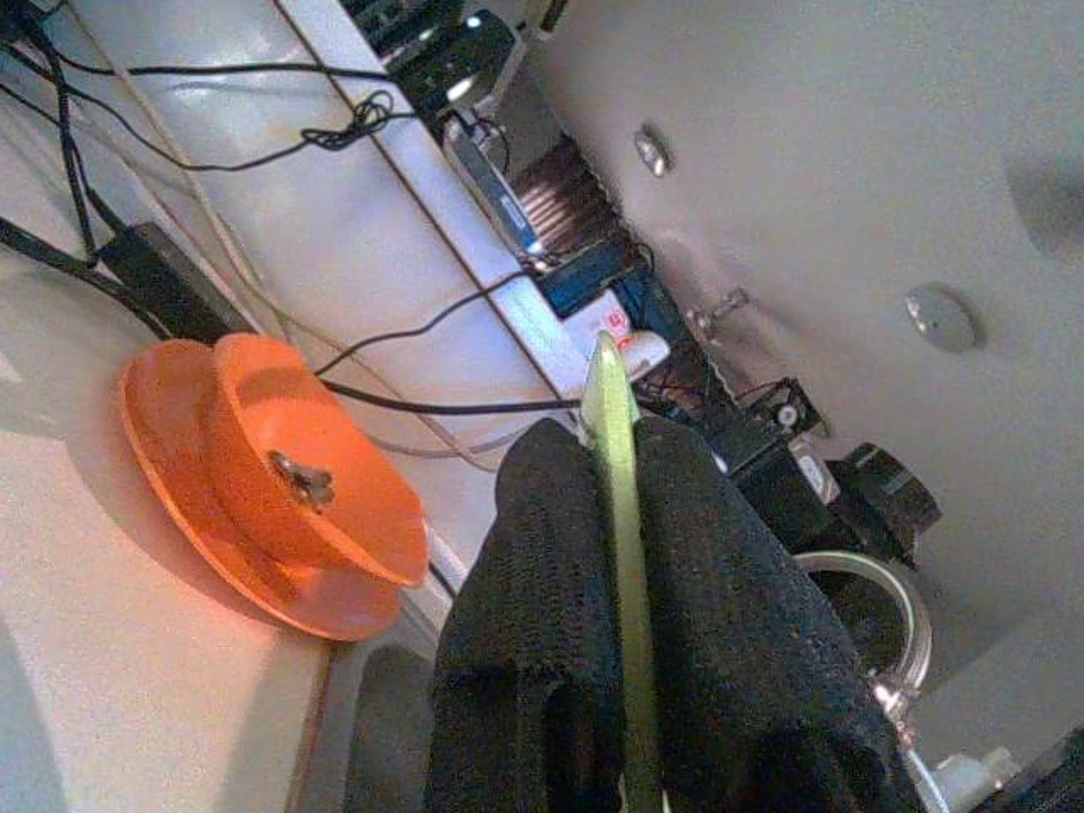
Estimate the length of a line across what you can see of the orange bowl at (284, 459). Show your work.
Actual span ~ 13.0 cm
Endpoints: (216, 376), (383, 578)
Span in the image = sqrt((383 - 216)**2 + (578 - 376)**2) = 262 px
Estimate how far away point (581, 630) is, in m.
0.060
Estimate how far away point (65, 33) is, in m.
0.451
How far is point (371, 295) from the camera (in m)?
0.545
